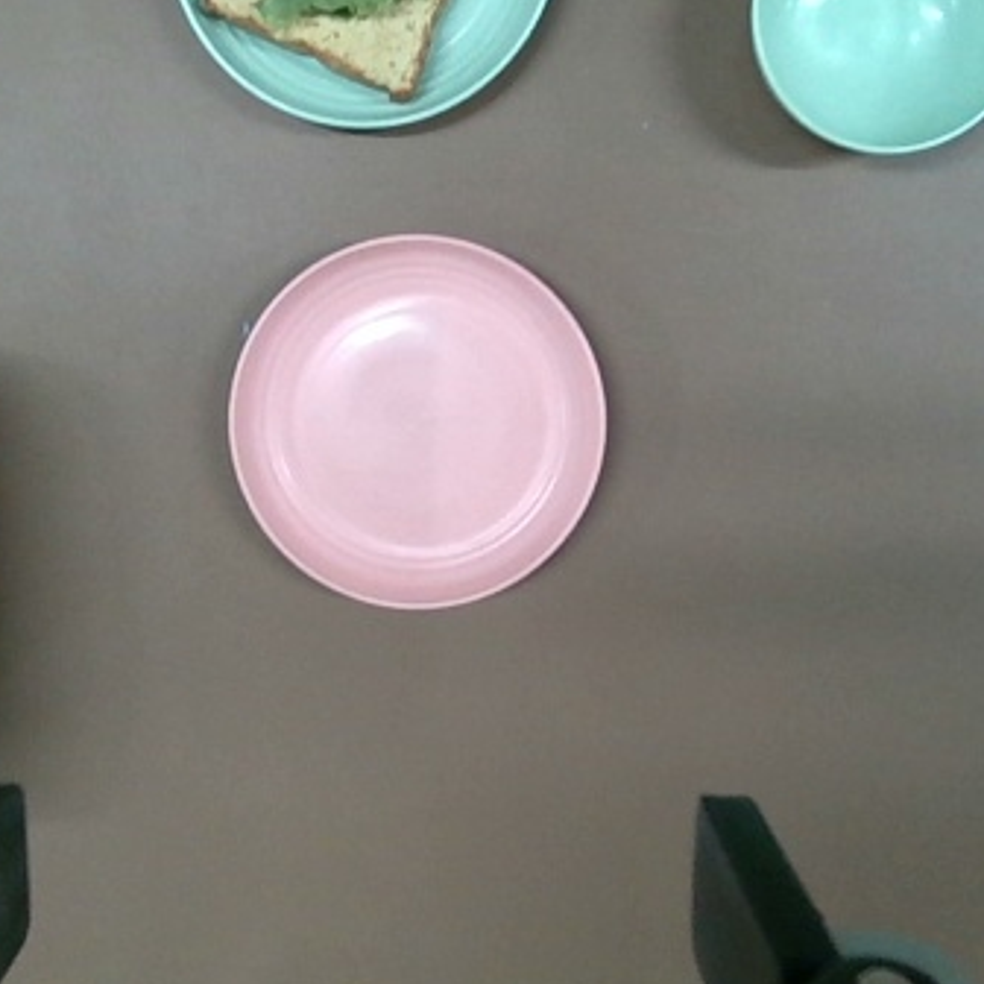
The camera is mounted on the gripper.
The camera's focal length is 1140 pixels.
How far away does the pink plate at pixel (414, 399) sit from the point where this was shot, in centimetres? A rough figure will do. Maybe 62 cm.
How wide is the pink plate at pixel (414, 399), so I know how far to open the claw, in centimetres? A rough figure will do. It measures about 20 cm.
